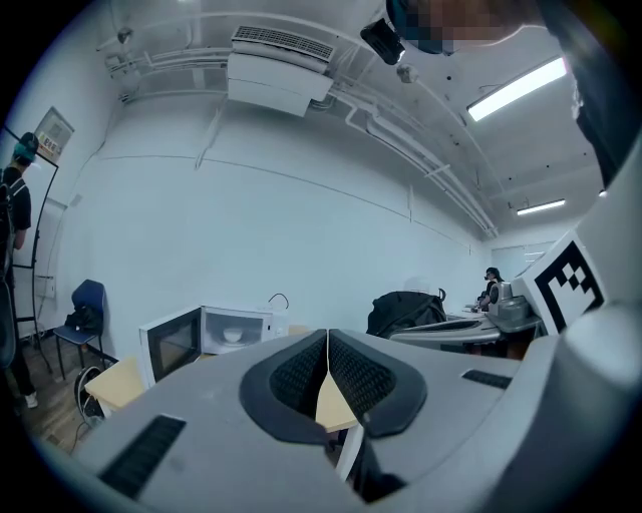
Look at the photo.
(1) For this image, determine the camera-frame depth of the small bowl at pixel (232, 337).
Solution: The distance from the camera to the small bowl at pixel (232, 337) is 0.61 m.
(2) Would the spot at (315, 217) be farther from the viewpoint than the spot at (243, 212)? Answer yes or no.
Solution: Yes
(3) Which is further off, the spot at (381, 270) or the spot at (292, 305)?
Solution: Looking at the spot at (381, 270) and the spot at (292, 305), the one further back is the spot at (381, 270).
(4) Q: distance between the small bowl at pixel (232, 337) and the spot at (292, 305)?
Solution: The distance separating the small bowl at pixel (232, 337) and the spot at (292, 305) is roughly 0.63 m.
